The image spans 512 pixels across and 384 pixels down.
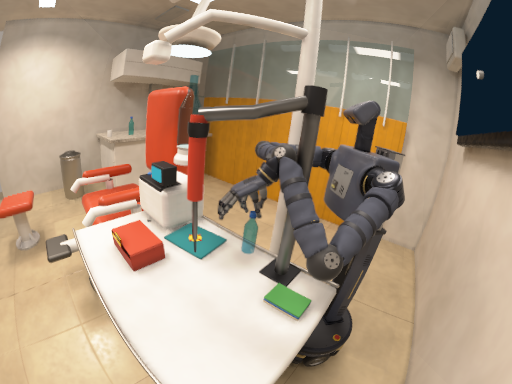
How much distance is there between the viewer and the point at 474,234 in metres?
0.848

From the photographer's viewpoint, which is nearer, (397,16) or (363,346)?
(363,346)

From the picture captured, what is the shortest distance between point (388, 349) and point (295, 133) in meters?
1.658

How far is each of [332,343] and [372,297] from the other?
0.928 metres

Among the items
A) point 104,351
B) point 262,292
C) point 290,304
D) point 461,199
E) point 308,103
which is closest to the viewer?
point 308,103

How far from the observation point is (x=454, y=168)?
1.567 meters

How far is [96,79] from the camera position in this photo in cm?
265.7

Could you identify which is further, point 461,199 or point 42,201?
point 42,201

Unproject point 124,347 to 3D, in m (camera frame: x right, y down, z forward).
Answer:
(-0.817, 0.967, 0.898)

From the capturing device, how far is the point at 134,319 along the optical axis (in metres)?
0.454

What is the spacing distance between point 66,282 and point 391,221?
3.743m

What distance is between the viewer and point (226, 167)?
4.040 m

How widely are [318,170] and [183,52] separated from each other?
92.14 inches

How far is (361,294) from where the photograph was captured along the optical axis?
163.0 cm

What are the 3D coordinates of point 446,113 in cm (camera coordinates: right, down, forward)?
(237.4, -97.8, 177.9)

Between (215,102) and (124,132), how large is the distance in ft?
6.021

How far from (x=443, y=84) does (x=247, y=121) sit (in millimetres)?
3098

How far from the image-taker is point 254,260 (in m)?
0.811

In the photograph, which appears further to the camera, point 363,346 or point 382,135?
point 382,135

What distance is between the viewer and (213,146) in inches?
163.20

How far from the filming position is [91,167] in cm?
314.5

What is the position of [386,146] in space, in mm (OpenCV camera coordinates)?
(1642, -572, 2300)

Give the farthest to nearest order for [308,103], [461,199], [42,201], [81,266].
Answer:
[42,201], [81,266], [461,199], [308,103]
